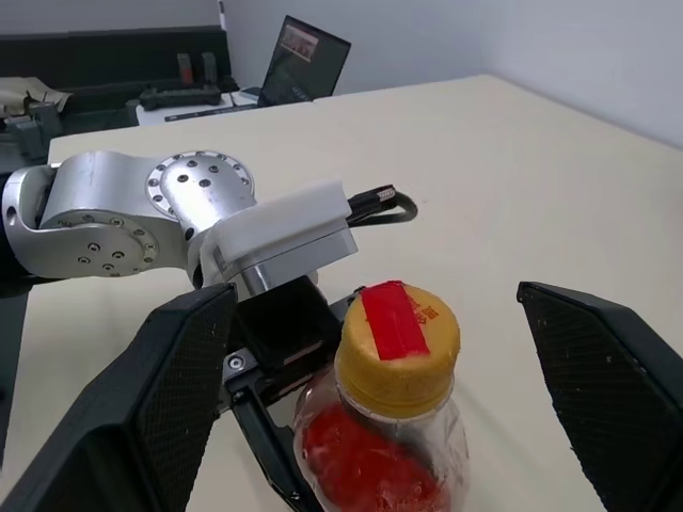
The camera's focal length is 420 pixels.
### what is distance between the yellow cap at (397,341) and the surface at (41,223)
(in metres) Round it.
0.21 m

### What's the depth to the surface at (161,495), in metres? Round it.
0.06 m

### Quick one: depth of the surface at (534,89), in metres? Round it.
0.81 m

### Estimate the camera's range to the yellow cap at (397,341). (in metres) Round it.
0.10 m

### Please tell me whether the surface at (38,406) or the surface at (266,396) is farther from the camera.
The surface at (38,406)

### Looking at this photo, what's the depth of the surface at (41,223), in metres? Round it.
0.22 m

